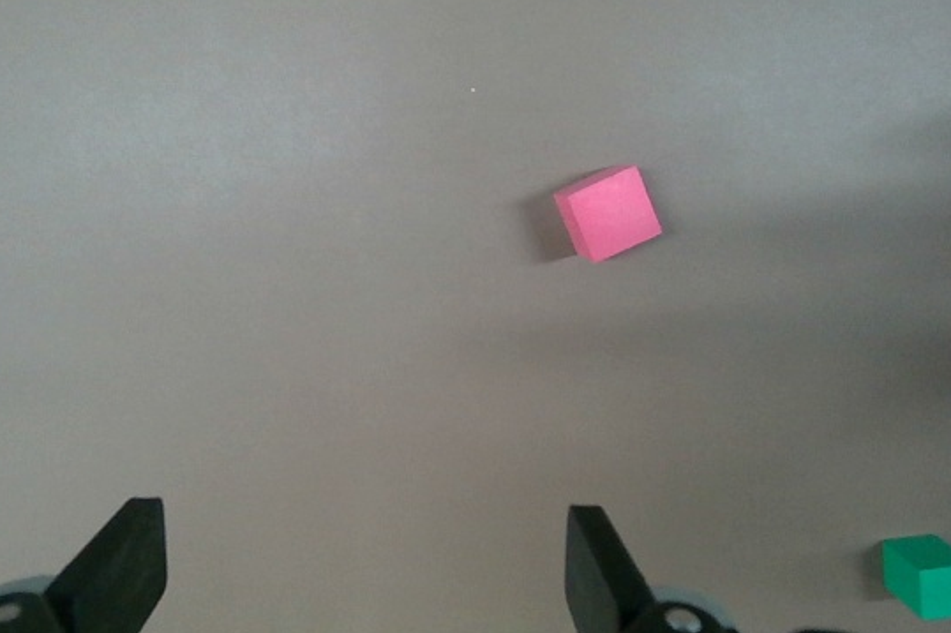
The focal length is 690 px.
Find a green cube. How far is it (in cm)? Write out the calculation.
Location: (923, 568)
Endpoints: (925, 535), (925, 618)
Span in pixels = 618 - 535 = 83 px
Physical span ≈ 7.6 cm
Depth = focal length × physical span / span in pixels = 690 × 7.6 / 83 = 63.2 cm
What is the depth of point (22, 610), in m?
0.107
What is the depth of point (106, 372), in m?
0.636
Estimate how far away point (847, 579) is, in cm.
65.5
